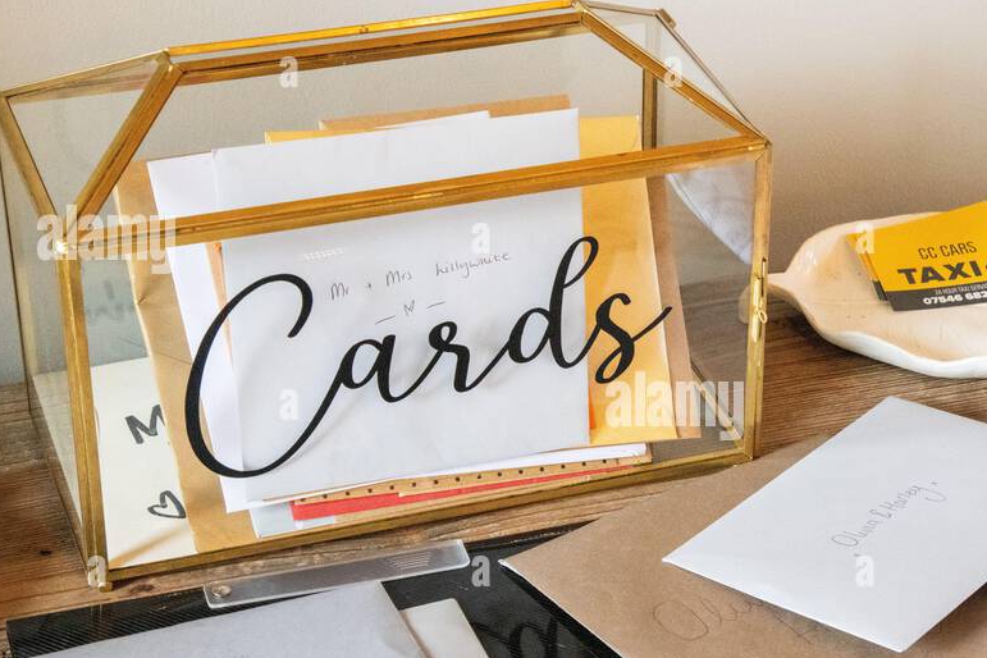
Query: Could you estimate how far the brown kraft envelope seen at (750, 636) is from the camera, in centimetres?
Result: approx. 95.6 cm
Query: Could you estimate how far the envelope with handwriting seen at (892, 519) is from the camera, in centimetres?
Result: approx. 99.9 cm
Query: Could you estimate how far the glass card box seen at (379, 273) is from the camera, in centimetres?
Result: approx. 97.5 cm
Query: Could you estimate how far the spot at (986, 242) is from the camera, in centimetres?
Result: approx. 122.2 cm
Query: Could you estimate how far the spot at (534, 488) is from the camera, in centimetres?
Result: approx. 104.9 cm
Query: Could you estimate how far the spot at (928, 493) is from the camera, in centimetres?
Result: approx. 101.7 cm
